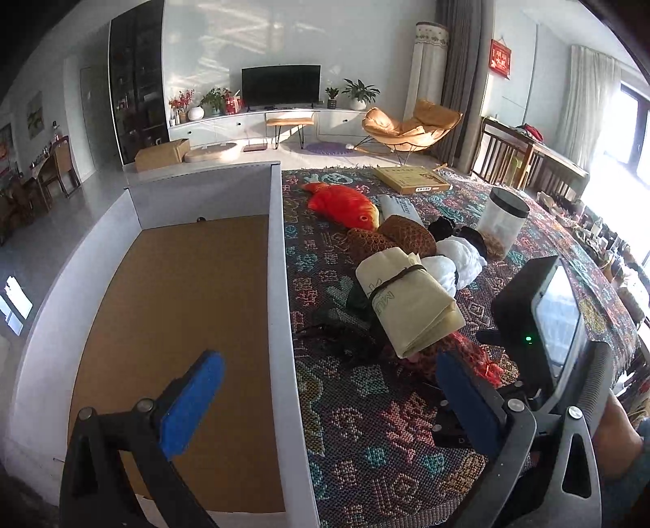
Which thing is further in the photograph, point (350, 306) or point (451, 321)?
point (350, 306)

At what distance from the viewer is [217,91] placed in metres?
2.04

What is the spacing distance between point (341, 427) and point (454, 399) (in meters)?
0.16

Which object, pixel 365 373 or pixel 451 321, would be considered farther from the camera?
pixel 365 373

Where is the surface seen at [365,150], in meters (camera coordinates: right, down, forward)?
(0.365, -1.303, 2.266)

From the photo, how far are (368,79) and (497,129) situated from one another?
5.059 feet

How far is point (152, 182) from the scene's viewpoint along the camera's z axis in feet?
1.15

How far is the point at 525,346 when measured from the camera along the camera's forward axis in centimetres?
10.3

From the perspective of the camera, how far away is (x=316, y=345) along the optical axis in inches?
10.69

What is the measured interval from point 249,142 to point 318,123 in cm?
81.4

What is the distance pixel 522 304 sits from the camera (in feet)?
0.33

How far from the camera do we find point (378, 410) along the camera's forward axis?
220 mm

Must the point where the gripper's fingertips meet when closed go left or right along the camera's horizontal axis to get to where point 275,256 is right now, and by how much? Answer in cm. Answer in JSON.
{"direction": "left", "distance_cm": 4.8}

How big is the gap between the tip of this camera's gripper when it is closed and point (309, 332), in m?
0.15

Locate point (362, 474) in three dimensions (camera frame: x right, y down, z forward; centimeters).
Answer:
(3.1, 17.7, 17.4)

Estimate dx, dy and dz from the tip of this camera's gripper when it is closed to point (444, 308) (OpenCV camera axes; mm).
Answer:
(104, -8, 76)

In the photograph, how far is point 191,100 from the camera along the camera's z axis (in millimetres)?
2049

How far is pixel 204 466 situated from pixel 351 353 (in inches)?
7.45

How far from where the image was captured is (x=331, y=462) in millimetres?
182

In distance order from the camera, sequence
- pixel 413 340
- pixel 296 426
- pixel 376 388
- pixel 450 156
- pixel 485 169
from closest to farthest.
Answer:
pixel 296 426, pixel 413 340, pixel 376 388, pixel 485 169, pixel 450 156

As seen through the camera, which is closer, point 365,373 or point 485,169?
point 365,373

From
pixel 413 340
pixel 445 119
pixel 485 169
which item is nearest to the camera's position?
pixel 413 340

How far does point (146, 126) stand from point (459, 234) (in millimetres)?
3405

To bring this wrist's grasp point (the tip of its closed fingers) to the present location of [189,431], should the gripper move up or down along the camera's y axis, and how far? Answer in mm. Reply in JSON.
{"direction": "down", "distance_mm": 22}

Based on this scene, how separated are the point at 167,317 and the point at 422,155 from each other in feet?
9.58

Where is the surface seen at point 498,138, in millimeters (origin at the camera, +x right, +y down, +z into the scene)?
(1645, -1367, 1716)

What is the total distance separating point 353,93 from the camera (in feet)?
7.43
